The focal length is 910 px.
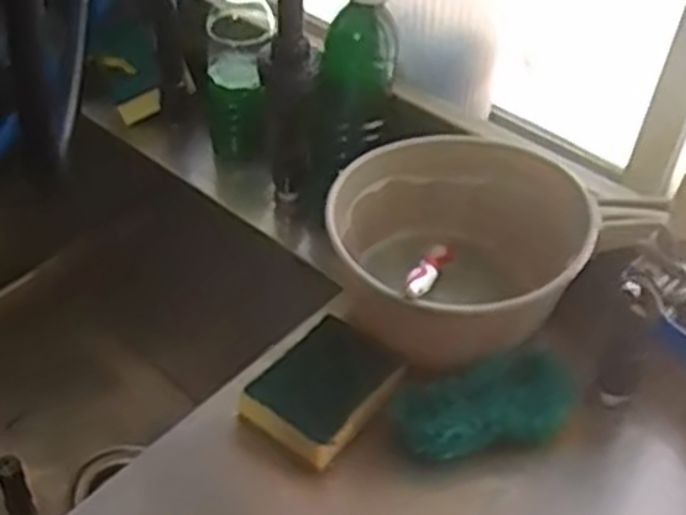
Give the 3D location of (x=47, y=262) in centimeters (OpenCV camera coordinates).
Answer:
(-34.8, 0.6, 103.7)

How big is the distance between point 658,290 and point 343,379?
0.665 ft

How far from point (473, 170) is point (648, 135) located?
138 millimetres

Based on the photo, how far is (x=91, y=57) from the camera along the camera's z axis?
80.7 centimetres

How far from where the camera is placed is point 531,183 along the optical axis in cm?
69.3

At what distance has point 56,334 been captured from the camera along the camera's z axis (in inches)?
40.52

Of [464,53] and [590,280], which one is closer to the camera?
[590,280]

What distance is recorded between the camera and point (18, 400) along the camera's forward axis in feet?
3.295

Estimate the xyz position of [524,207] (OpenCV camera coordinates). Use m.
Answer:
(0.135, -0.038, 0.704)

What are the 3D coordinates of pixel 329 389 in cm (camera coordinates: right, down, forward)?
(-1.0, 8.9, 61.5)

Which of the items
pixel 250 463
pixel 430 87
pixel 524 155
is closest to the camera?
pixel 250 463

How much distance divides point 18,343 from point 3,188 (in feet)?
0.814

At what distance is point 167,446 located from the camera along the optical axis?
1.957 feet

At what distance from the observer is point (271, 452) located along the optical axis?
1.995 feet

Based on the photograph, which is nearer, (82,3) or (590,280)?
(590,280)

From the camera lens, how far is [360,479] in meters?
0.609

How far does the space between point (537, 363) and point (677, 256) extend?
12.3cm

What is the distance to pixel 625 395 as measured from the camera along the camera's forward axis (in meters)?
0.647

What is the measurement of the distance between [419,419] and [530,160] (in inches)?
8.37

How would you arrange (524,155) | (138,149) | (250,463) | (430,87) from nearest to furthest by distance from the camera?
(250,463) < (524,155) < (430,87) < (138,149)

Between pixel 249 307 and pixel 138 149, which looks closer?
pixel 138 149

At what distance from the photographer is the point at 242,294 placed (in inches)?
37.83

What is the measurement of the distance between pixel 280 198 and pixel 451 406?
0.804 feet
